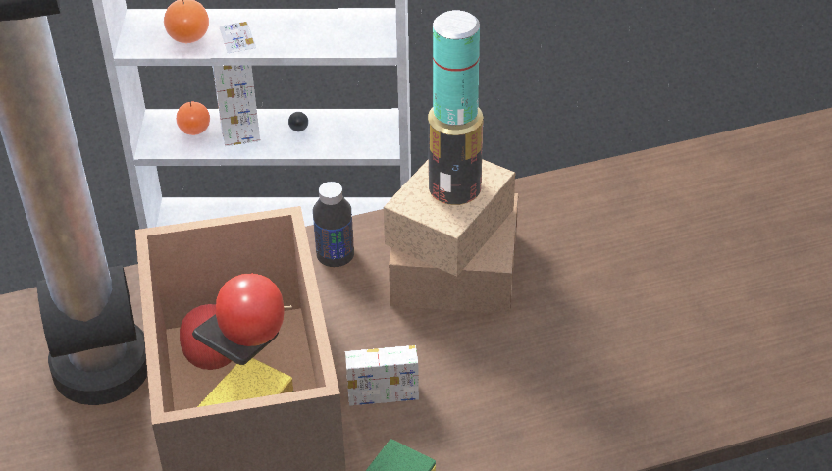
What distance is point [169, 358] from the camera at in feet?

5.9 feet

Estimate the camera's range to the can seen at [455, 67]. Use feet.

5.3 feet

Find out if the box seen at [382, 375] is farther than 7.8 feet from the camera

no

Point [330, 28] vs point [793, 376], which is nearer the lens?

point [793, 376]

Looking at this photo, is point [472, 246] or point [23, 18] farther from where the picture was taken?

point [472, 246]

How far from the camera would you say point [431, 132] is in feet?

5.6 feet

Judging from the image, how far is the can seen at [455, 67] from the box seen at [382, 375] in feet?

1.2 feet

